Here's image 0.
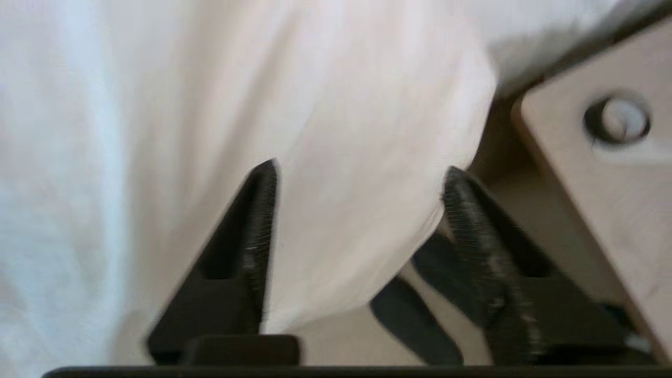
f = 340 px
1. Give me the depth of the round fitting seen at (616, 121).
35.5 centimeters
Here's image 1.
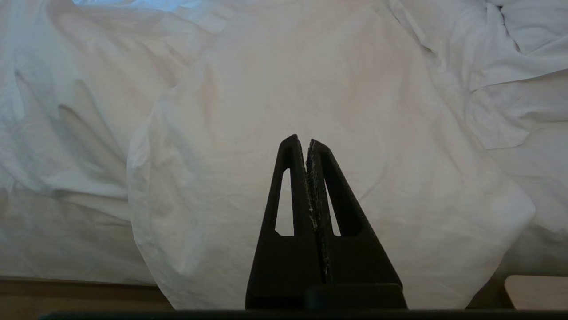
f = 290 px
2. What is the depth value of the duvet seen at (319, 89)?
28.6 centimeters
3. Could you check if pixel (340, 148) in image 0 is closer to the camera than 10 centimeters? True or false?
false
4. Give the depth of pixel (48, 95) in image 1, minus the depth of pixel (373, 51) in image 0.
14.7 centimeters
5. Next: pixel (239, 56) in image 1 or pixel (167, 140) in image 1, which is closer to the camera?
pixel (167, 140) in image 1
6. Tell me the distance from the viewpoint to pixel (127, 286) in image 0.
19.1 centimeters
